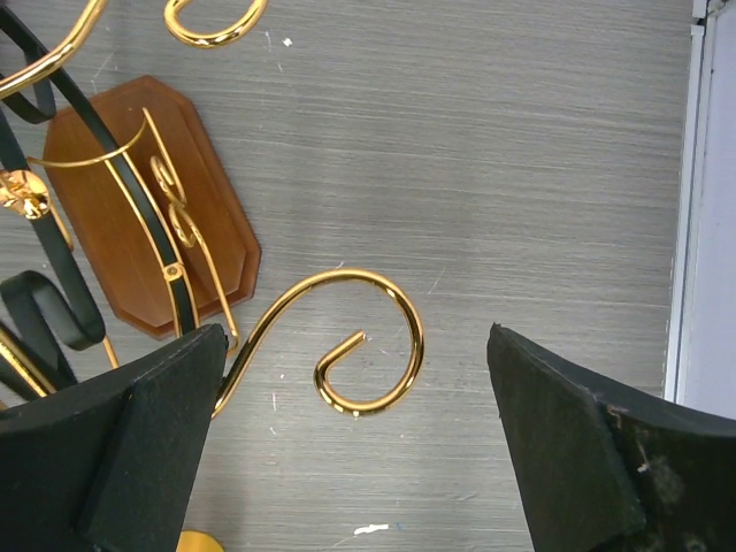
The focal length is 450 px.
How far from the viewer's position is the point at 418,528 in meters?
0.425

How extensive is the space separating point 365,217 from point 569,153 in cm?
20.8

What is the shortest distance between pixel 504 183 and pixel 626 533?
1.278 feet

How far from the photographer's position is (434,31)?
0.420 m

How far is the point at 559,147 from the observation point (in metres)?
0.431

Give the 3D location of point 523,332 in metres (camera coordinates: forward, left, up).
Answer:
(0.431, -0.155, -0.049)

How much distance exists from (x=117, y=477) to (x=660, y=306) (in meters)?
0.495

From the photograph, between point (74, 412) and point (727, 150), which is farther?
point (727, 150)

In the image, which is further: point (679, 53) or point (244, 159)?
point (679, 53)

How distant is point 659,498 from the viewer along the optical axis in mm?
64

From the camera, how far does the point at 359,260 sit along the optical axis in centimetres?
41.8

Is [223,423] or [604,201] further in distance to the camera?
[604,201]

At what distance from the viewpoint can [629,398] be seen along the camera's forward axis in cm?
8.5

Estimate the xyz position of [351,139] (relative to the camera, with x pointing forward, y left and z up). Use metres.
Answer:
(0.416, 0.010, 0.130)

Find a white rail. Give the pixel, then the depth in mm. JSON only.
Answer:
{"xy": [689, 173], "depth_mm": 440}

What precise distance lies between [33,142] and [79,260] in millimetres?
111

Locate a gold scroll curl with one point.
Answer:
(416, 338)

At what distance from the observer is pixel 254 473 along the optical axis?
0.412 meters

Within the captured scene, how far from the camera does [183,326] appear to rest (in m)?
0.361
